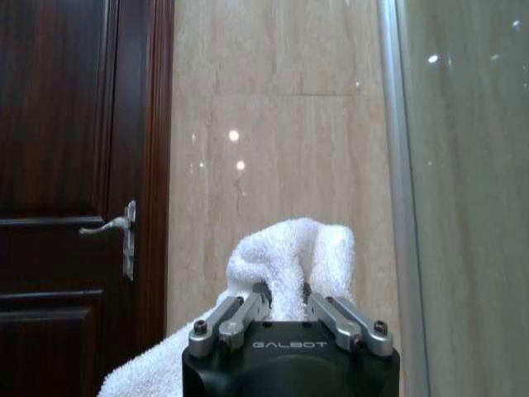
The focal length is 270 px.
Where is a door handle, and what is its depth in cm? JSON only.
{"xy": [124, 222], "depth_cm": 65.2}
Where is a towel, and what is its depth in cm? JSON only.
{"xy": [294, 252], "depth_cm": 19.2}
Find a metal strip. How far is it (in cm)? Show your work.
Pixel: (408, 272)
Edge pixels: (392, 199), (412, 197)
Apparent size = sqrt((412 - 392)^2 + (199 - 197)^2) = 20 px
True size ≈ 4.3 cm
Distance from the camera = focal length * true size / apparent size = 270 * 4.3 / 20 = 58.0 cm
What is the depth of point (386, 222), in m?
0.63
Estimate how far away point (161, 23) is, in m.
0.63
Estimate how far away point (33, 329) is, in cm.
64.2
